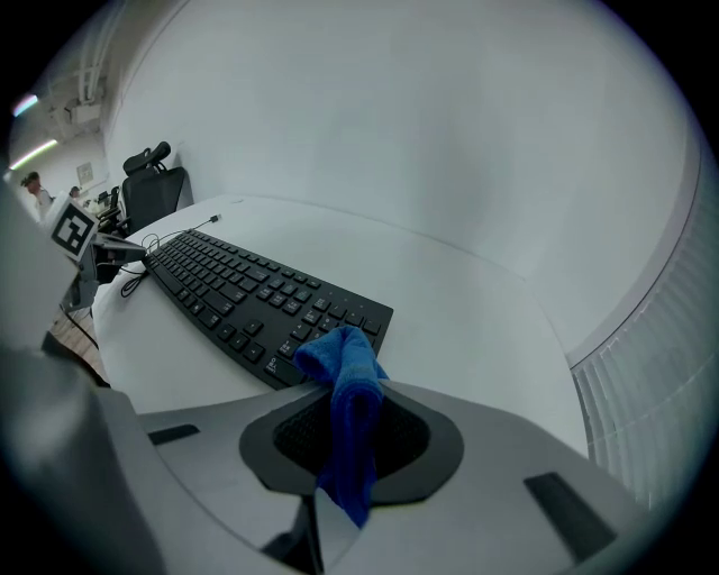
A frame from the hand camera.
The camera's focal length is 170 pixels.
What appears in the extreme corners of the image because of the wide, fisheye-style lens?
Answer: Dark, black corners
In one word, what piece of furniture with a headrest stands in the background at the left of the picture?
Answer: Chair
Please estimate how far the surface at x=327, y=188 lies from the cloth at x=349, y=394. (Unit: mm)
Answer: 531 mm.
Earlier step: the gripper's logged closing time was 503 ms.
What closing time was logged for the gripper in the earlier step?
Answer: 503 ms
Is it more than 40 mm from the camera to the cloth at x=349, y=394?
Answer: Yes.
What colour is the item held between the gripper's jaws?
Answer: It is blue.
